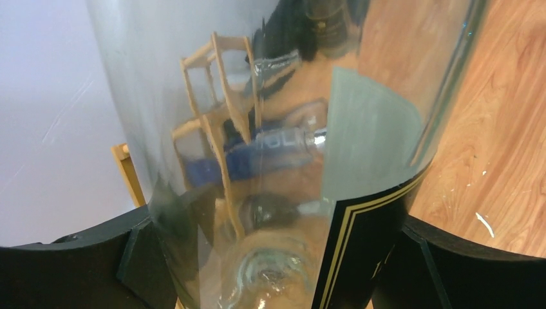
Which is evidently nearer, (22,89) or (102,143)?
(22,89)

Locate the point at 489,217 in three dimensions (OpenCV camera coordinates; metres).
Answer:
(0.272, 0.077, 0.352)

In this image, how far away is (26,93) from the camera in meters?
0.46

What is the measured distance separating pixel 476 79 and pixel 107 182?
73.3 cm

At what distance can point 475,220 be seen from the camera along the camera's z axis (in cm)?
35.7

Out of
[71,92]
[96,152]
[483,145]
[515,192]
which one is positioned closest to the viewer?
[515,192]

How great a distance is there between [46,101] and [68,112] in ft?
0.12

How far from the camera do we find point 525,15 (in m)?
0.45

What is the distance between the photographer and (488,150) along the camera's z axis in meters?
0.39

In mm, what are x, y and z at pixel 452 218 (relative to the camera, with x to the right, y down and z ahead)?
(234, 82, 370)

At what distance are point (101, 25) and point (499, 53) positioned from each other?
676 mm

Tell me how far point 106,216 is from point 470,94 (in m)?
0.76

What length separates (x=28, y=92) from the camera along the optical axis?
457mm

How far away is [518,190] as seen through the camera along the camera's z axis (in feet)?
1.15

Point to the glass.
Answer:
(270, 129)

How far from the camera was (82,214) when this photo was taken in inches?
23.33

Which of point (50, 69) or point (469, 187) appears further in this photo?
point (50, 69)

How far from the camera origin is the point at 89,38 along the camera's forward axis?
49.1 cm
